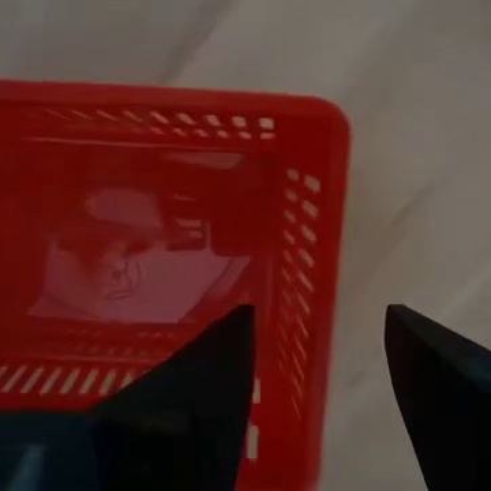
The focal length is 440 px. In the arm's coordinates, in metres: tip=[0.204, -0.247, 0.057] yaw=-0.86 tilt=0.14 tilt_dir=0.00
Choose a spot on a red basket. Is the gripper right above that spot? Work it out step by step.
Red basket: pixel (74, 213)
Going straight down, the gripper lands at: (300, 269)
Offset right in the image ≈ -0.084 m
Offset up in the image ≈ 0.019 m
Image right, in the arm's axes = (cos(yaw), sin(yaw)) = (cos(-0.86), sin(-0.86)) = (0.652, -0.758)
Image up, in the arm's axes = (-sin(yaw), cos(yaw)) = (0.758, 0.652)
Move = offset right × image right + offset up × image up = -0.084 × (0.652, -0.758) + 0.019 × (0.758, 0.652) = (-0.040, 0.076) m
New position = tip + move = (0.204, -0.247) + (-0.040, 0.076) = (0.164, -0.171) m
Distance to move = √((-0.040)² + 0.076²) = 0.086 m
Lined up (within 0.02 m)? 0.086 ≥ 0.02, so no
